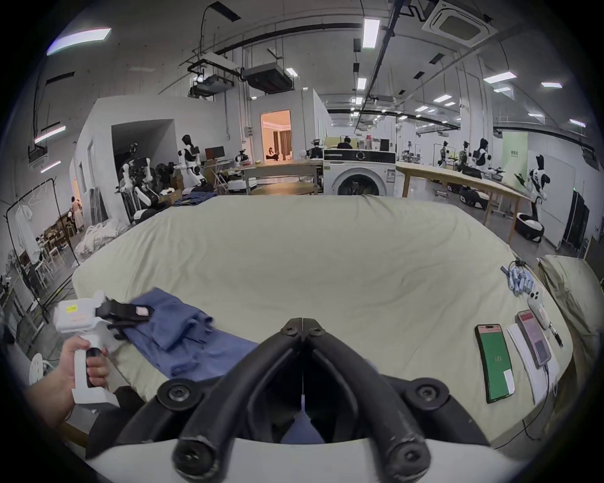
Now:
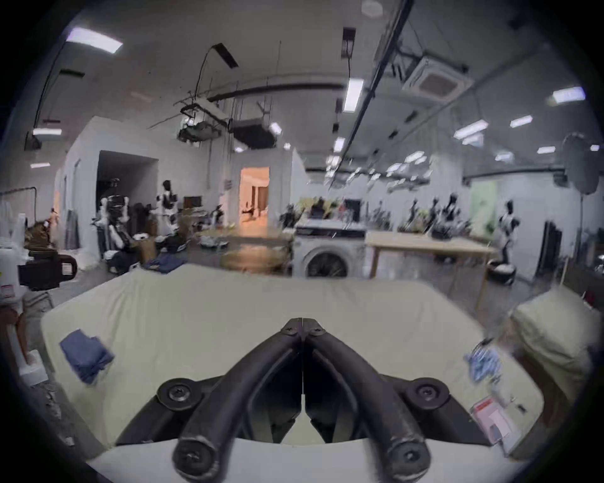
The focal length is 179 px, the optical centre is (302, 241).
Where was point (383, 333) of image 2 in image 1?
[419, 235]
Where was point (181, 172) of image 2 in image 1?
[199, 127]
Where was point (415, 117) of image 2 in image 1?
[440, 59]
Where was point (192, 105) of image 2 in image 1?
[199, 61]
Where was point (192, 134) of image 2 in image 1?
[204, 89]
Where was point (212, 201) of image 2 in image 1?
[235, 149]
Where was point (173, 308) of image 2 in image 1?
[206, 225]
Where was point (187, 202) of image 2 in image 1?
[210, 153]
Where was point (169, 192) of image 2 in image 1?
[190, 146]
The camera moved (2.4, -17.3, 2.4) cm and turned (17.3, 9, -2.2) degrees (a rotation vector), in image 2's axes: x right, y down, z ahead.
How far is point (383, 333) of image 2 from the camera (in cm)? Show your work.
In image 1: (419, 235)
Lens distortion: too large to triangulate
Depth by eye ≈ 55.6 cm
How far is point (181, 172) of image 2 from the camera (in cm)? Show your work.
In image 1: (199, 127)
Lens distortion: too large to triangulate
Depth by eye ≈ 446.1 cm
